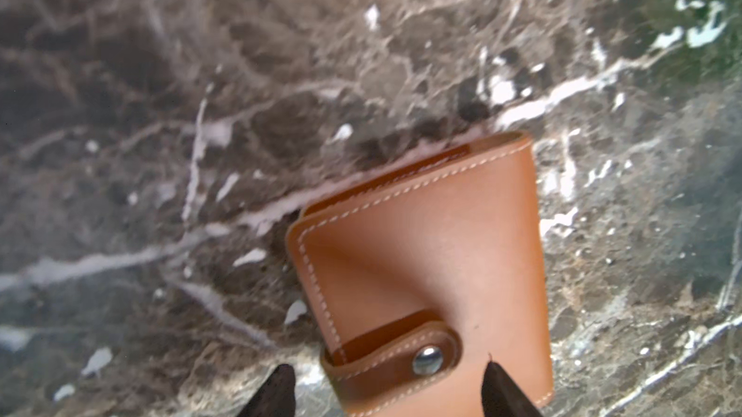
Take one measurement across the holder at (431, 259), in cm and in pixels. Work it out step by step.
Physical size ~ 8.0 cm
Edges: (320, 358), (544, 274)
Size in pixels = sqrt((544 - 320)**2 + (358 - 274)**2) = 239 px
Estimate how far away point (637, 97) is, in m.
0.127
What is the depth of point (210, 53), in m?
0.080
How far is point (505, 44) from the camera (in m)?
0.104
